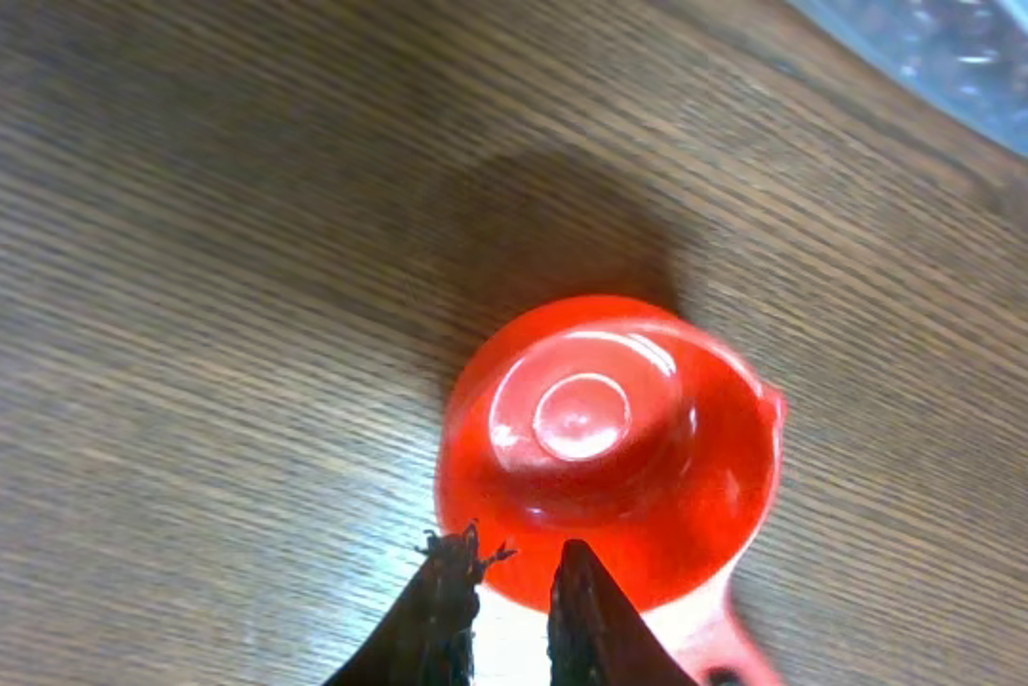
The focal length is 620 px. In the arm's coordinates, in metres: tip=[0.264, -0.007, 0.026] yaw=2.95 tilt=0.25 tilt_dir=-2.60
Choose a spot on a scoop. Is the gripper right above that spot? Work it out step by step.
Scoop: at (615, 418)
Spot straight below the gripper: (495, 490)
Offset right in the image: about 0.024 m
Offset up in the image: about 0.013 m
Image right, in the arm's axes = (cos(yaw), sin(yaw)) = (cos(2.95), sin(2.95)) = (-0.982, 0.190)
Image up, in the arm's axes = (-sin(yaw), cos(yaw)) = (-0.190, -0.982)
Move = offset right * image right + offset up * image up = 0.024 * (-0.982, 0.190) + 0.013 * (-0.190, -0.982) = (-0.026, -0.008) m
New position = tip + move = (0.264, -0.007) + (-0.026, -0.008) = (0.238, -0.015) m
Length of the move = sqrt((-0.026)^2 + (-0.008)^2) = 0.027 m
Lined up (within 0.02 m)? 0.027 >= 0.02, so no
